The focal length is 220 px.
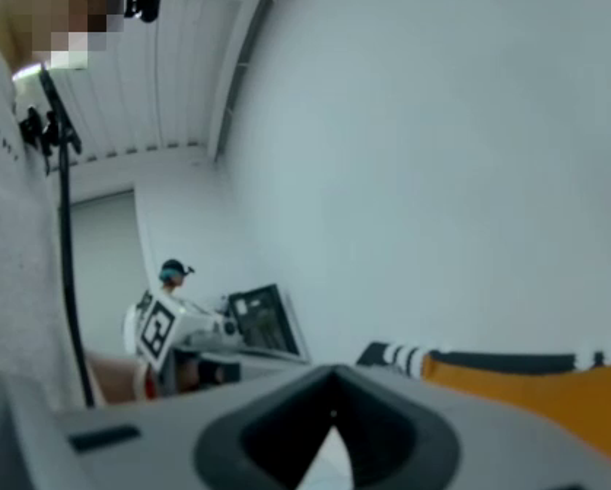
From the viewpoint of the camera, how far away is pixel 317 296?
1245 millimetres

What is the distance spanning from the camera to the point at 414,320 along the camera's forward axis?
659 millimetres

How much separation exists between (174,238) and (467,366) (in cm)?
260.7

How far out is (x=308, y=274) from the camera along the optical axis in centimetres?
127.5

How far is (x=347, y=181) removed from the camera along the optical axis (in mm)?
835

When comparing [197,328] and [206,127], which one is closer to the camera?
[197,328]

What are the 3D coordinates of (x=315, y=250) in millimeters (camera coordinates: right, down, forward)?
(53, 26, 1147)

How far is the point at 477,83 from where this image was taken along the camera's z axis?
1.172 feet

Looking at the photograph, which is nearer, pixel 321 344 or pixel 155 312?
pixel 155 312

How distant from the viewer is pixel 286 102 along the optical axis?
1.128 metres

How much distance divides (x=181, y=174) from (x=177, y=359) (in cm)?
278.7

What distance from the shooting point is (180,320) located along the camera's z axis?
18.8 cm

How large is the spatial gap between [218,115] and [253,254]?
1.401 meters

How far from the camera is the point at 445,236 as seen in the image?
52.5cm

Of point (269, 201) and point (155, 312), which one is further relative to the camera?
point (269, 201)

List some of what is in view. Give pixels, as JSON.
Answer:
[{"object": "orange cushion", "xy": [560, 395]}]

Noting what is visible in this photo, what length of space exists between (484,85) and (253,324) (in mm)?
1770

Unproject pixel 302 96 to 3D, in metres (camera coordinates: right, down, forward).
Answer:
(-0.029, -0.733, 0.987)
